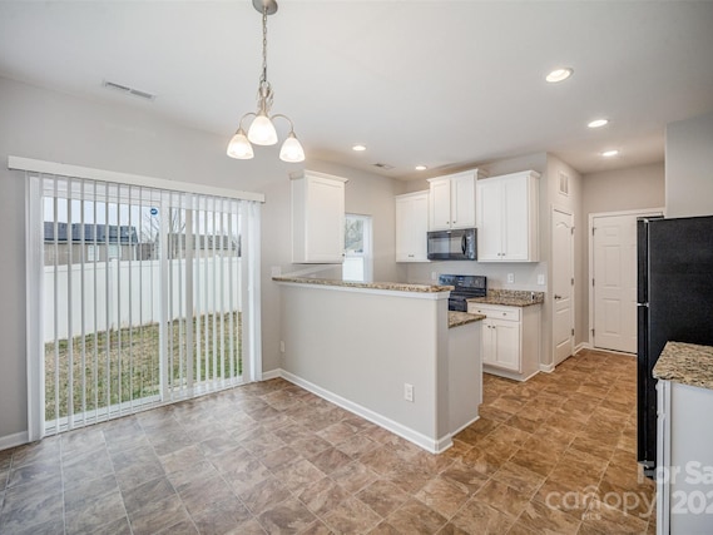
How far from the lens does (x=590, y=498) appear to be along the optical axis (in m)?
1.89

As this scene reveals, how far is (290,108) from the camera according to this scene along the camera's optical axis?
2.93m

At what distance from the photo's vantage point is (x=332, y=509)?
1.87 metres

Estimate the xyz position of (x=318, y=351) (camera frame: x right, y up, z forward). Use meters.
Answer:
(-0.39, -0.88, 3.47)

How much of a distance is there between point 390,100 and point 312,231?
1.74 m

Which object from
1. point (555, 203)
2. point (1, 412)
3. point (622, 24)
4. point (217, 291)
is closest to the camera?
point (622, 24)

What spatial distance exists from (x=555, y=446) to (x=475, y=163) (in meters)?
3.54

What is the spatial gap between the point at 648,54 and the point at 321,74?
2149mm

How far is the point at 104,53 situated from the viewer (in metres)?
2.18

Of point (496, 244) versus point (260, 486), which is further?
point (496, 244)

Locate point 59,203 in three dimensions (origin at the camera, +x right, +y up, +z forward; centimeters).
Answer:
(-236, 51, 271)

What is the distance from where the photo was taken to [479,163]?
15.0 feet

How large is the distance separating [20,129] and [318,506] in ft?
11.2

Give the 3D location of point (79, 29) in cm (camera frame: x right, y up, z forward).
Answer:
(-160, 138, 197)

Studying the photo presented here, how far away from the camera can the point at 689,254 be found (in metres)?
1.87

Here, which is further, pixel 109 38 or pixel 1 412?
pixel 1 412

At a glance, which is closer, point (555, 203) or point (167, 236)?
point (167, 236)

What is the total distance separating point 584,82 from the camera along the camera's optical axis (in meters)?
2.41

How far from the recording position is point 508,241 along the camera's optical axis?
4104 mm

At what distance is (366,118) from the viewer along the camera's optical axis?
314 cm

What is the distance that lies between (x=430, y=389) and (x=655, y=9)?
102 inches

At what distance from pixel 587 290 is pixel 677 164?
2443 mm

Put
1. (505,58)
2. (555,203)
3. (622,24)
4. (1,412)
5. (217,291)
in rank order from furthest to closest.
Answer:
(555,203)
(217,291)
(1,412)
(505,58)
(622,24)
